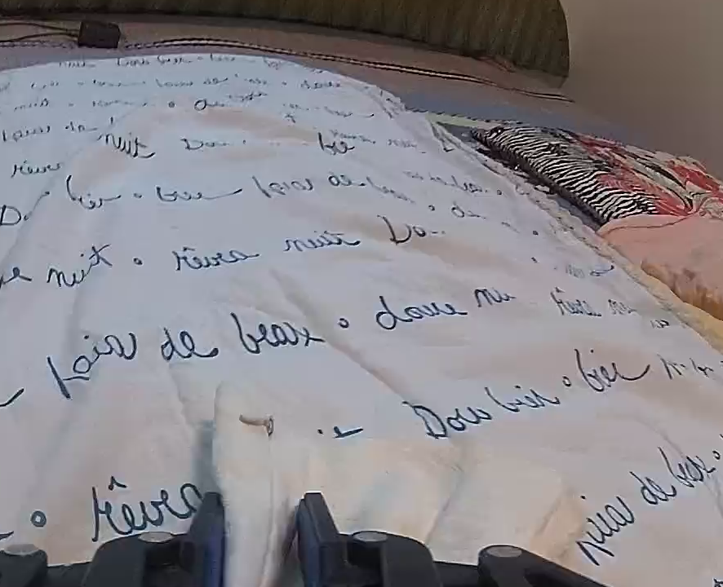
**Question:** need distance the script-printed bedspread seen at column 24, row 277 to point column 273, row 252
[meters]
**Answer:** Estimated: 0.110m.

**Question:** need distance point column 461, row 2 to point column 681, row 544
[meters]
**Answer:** Estimated: 1.690m.

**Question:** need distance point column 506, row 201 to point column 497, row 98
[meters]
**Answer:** Estimated: 0.695m.

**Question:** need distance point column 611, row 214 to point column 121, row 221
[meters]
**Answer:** Estimated: 0.531m.

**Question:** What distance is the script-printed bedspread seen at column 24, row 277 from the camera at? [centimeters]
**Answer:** Maybe 21.6cm.

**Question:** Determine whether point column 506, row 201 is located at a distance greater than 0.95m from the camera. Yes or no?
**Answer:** No

